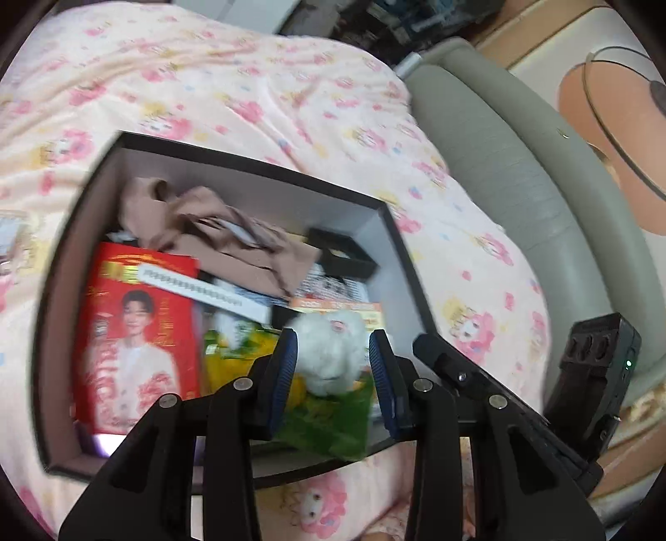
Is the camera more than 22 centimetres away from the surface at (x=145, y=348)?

no

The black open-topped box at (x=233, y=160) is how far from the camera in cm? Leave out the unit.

19.3

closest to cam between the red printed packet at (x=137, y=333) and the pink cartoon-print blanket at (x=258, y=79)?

red printed packet

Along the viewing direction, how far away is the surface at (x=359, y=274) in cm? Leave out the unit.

28.5

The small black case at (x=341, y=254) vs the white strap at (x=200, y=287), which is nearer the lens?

white strap

